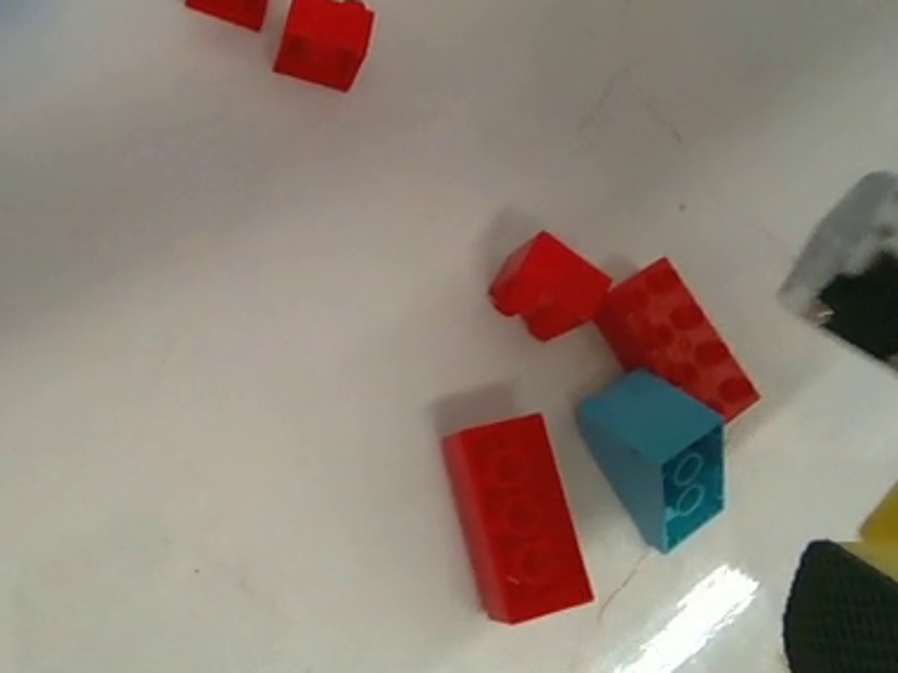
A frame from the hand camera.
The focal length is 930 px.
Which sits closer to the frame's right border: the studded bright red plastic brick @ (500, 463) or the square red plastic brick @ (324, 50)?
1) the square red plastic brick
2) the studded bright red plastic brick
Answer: 2
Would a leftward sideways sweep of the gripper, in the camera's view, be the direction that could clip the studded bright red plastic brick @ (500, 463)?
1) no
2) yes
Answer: 1
